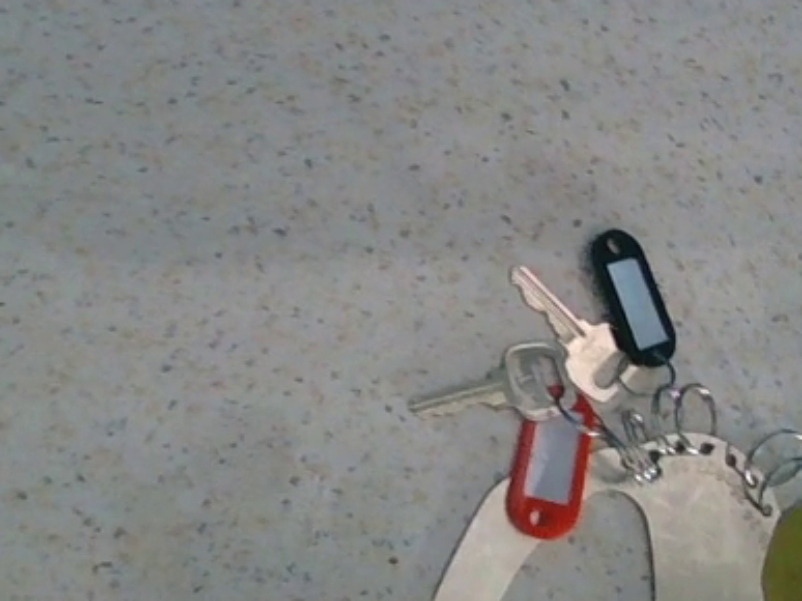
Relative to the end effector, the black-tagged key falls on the right.
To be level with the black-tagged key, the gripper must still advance 16.2 cm.
